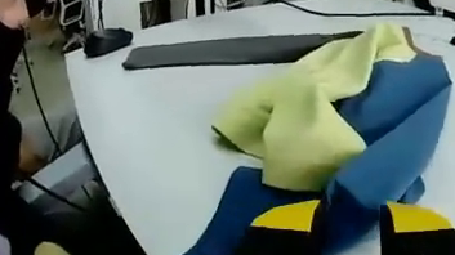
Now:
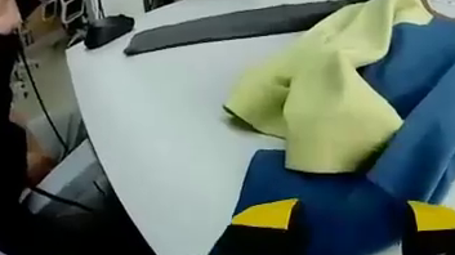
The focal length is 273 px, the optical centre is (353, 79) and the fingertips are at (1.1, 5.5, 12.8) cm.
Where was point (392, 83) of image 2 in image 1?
[366, 115]
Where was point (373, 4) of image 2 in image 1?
[358, 41]
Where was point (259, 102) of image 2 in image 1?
[243, 125]
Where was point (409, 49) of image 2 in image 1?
[387, 85]
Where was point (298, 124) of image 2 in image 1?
[275, 146]
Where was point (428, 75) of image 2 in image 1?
[402, 109]
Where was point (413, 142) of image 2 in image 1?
[375, 169]
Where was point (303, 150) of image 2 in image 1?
[278, 169]
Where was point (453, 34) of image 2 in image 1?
[433, 72]
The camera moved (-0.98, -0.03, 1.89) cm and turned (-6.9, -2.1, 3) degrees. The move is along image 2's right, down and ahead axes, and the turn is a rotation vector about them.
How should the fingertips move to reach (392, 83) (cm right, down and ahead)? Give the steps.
In image 1: (366, 115)
Lens distortion: small
Corrected for the turn = (366, 115) rotated by (6.9, 2.1, -3) degrees = (377, 81)
Disparity in x = 377 − 392 = -15 px
Pixels from centre = 377 − 353 = 24 px
Depth = (focal length × move right − pixels from centre × move ahead) / disparity = (273 × (-0.98) − 24 × 1.89) / (-15) = (-267.54 − 45.36) / (-15) = -312.9 / (-15) = 20.9 cm
Right of the camera = (x − centre x) × depth / focal length = (392 − 353) × 20.9 / 273 = 3.0 cm
Down from the camera = (y − centre y) × depth / focal length = (83 − 79) × 20.9 / 273 = 0.3 cm
From the fingertips = (right, down, depth) − fingertips = (3.0, 0.3, 20.9) − (1.1, 5.5, 12.8) = (1.9, -5.2, 8.1) cm
Is that point where the fingertips would close? no
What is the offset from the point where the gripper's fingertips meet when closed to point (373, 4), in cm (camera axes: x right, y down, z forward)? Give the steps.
In image 1: (358, 41)
Lens distortion: small
Corrected for the turn = (358, 41) rotated by (6.9, 2.1, -3) degrees = (365, 6)
Disparity in x = 365 − 373 = -8 px, too small to triangulate
Depth ≈ 33.2 cm
Right of the camera ≈ 2.5 cm
Down from the camera ≈ -9.5 cm
From the fingertips = (right, down, depth) − fingertips = (2.5, -9.5, 33.2) − (1.1, 5.5, 12.8) = (1.4, -15.0, 20.4) cm
Is that point where the fingertips would close? no
